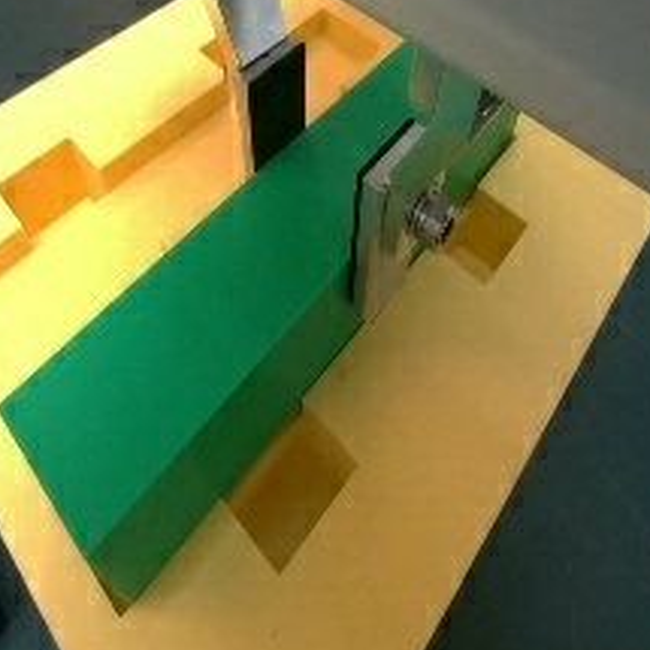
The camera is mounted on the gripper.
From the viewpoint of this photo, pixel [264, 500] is 15.1 centimeters away.
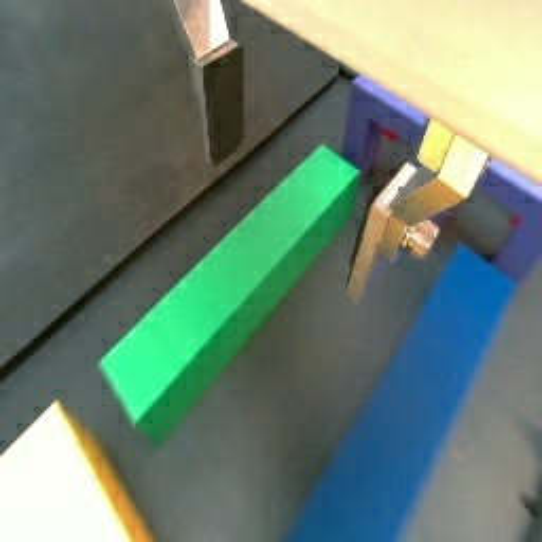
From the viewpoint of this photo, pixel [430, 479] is 18.6 centimeters away.
